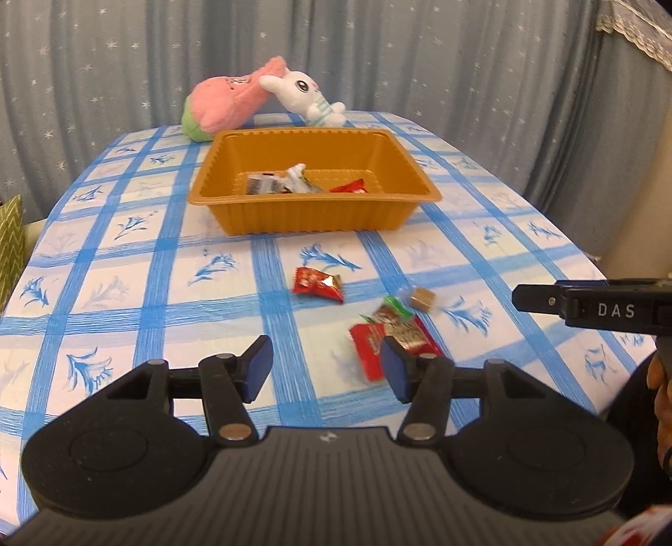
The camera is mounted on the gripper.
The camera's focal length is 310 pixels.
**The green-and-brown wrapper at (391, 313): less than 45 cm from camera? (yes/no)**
yes

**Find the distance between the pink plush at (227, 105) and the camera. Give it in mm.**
roughly 517 mm

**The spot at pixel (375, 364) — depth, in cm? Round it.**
roughly 22 cm

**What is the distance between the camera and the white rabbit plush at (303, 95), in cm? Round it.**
roughly 54 cm

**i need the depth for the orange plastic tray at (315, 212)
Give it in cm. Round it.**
roughly 33 cm

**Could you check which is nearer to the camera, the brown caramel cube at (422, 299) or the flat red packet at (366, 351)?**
the flat red packet

